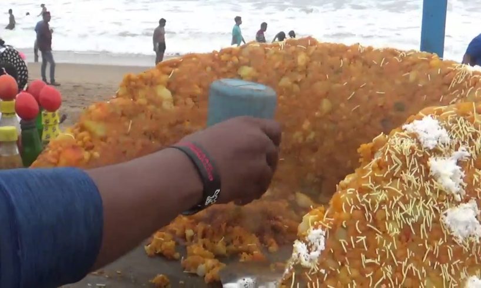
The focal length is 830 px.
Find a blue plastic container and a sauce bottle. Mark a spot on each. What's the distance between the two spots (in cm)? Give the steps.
Blue plastic container: at (240, 100), depth ~ 101.3 cm
Sauce bottle: at (28, 128), depth ~ 140.6 cm
Gap in the image plane ~ 35.9 cm
Depth gap = 140.6 - 101.3 = 39.3 cm
Total distance = sqrt(gap in the image plane**2 + depth gap**2) = sqrt(35.9**2 + 39.3**2) = 53.2 cm
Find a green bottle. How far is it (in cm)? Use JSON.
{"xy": [30, 142], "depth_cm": 140.7}
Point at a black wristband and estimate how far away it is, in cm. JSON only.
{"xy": [204, 174], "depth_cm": 91.0}
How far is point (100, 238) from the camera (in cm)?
82.9
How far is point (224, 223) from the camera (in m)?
1.22
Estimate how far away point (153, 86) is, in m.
1.17
